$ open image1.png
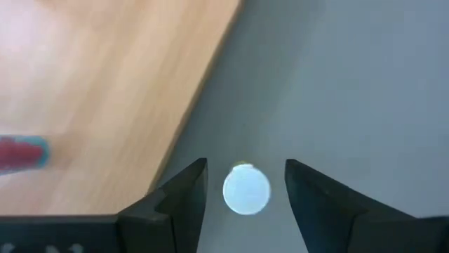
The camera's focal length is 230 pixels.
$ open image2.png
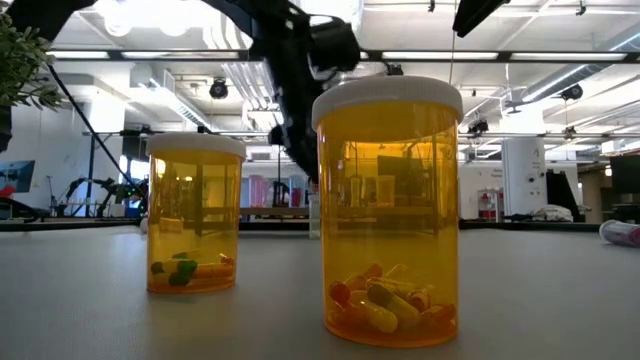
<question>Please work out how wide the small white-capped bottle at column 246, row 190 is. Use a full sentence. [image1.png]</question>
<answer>In reality, the small white-capped bottle at column 246, row 190 is 2.5 centimeters wide.</answer>
